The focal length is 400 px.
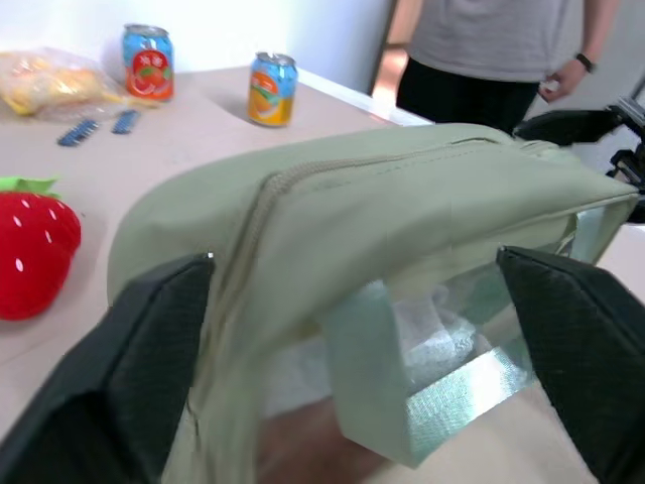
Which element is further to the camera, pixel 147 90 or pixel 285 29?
pixel 285 29

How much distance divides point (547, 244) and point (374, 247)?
9.1 cm

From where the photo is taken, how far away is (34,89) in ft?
1.402

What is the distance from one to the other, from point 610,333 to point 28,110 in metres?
0.543

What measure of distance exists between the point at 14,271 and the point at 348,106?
0.622 metres

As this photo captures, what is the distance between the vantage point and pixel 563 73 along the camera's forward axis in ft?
3.034

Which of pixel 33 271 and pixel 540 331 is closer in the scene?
pixel 540 331

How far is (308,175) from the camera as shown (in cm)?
12.5

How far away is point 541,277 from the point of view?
0.085m

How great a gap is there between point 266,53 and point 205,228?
1.639 ft

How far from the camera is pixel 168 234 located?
118mm

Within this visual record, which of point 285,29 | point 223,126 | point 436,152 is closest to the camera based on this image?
point 436,152

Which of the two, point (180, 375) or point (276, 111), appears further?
point (276, 111)

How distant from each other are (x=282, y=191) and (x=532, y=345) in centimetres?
7.7

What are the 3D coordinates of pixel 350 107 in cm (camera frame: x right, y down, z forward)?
(5.1, -24.8, 74.7)

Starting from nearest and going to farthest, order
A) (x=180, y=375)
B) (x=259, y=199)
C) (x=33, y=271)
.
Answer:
(x=180, y=375) < (x=259, y=199) < (x=33, y=271)

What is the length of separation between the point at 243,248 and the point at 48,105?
1.490ft

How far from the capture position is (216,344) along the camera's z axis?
120mm

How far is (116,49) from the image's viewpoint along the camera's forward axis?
0.557m

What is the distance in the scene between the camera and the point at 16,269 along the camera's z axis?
23.1 centimetres

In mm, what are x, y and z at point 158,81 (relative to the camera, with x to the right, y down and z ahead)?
(-220, -213, 532)

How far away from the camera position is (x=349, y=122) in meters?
0.674

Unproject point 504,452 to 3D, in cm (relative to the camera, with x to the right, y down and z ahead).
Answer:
(11.0, 13.0, 23.9)
